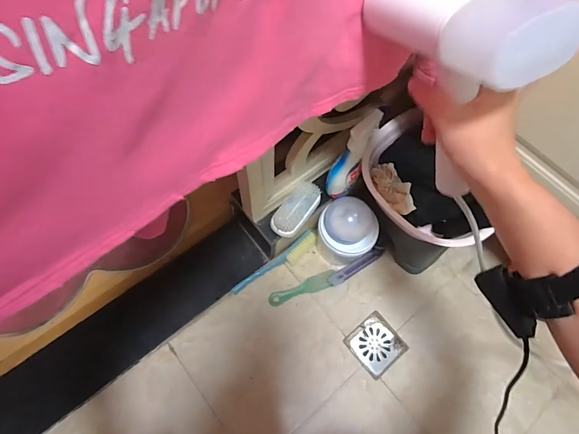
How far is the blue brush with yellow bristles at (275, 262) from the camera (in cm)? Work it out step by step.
Endpoints: (232, 293), (312, 232)
Physical size ≈ 22.8 cm
Apparent size = √((312 - 232)² + (293 - 232)²) = 101 px
Focal length ≈ 350 px
Distance = focal length · physical size / apparent size = 350 · 22.8 / 101 = 79.0 cm
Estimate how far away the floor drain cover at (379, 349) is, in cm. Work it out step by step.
Endpoints: (358, 325), (392, 364)
Physical size ≈ 11.3 cm
Apparent size = √((392 - 358)² + (364 - 325)²) = 52 px
Distance = focal length · physical size / apparent size = 350 · 11.3 / 52 = 76.1 cm
